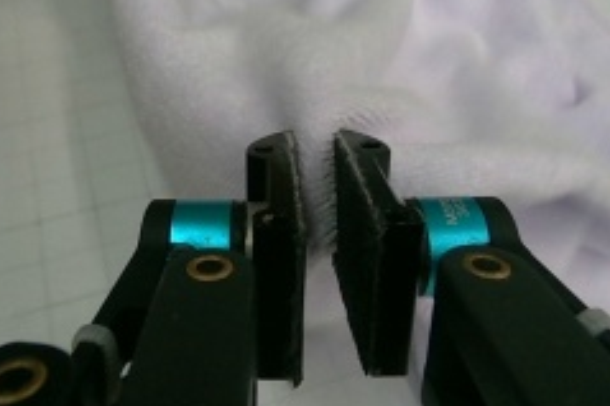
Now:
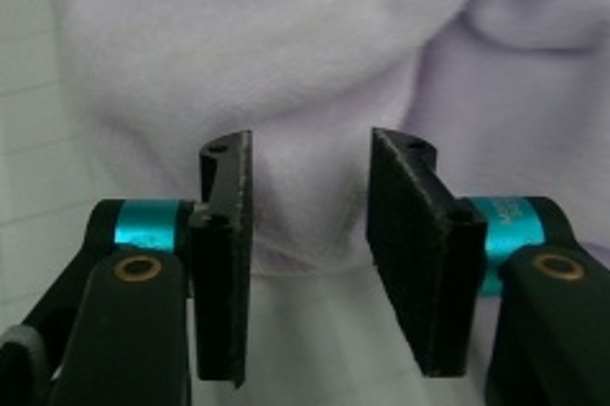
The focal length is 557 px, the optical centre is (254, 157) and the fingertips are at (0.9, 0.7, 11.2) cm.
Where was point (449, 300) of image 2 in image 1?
[386, 300]
